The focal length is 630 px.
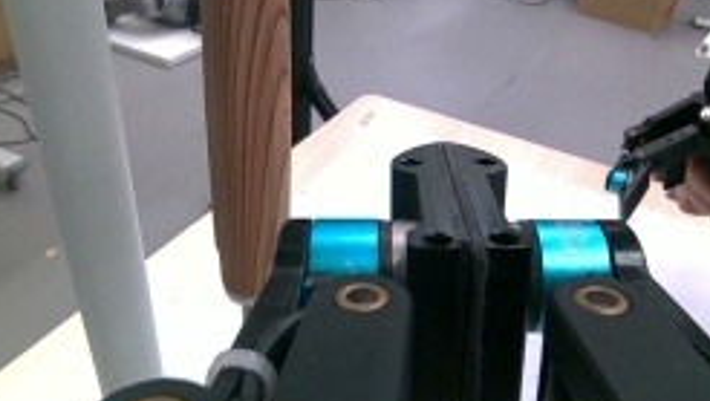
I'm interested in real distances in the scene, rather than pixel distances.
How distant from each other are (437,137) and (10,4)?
28.83 inches

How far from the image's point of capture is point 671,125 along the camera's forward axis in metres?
0.427

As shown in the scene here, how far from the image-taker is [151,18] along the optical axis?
2.558 metres

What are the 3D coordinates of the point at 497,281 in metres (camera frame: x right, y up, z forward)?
(0.019, -0.011, 0.084)

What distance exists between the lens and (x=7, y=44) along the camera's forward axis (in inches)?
88.32

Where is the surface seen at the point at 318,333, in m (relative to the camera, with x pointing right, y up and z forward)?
(-0.004, -0.014, 0.066)

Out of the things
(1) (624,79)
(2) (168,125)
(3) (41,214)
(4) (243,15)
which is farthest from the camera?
(1) (624,79)

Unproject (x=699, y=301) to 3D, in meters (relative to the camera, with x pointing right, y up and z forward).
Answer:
(0.338, -0.099, 0.603)

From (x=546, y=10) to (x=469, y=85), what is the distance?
1.115 m

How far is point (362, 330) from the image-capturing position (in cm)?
6.7

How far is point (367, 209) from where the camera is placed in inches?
27.23

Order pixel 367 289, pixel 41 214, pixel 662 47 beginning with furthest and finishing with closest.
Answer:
pixel 662 47 > pixel 41 214 > pixel 367 289

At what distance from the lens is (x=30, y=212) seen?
5.421ft

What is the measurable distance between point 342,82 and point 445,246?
232.7 centimetres

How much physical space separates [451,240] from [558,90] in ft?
8.174

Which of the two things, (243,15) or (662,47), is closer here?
(243,15)

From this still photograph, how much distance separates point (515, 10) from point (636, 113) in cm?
111.7

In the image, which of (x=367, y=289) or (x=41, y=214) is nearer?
(x=367, y=289)

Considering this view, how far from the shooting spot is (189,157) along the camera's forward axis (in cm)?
190.5

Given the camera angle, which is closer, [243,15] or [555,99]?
[243,15]

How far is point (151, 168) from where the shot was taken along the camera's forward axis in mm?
1837

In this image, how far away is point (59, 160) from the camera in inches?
5.73

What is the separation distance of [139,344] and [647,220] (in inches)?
25.91
